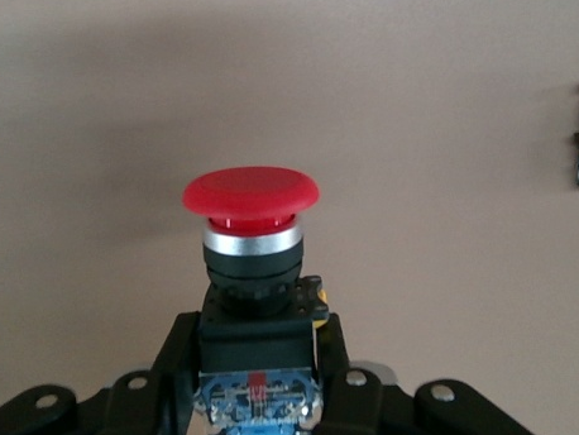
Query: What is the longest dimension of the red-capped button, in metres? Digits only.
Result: 0.04
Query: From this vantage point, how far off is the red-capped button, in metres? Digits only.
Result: 0.13
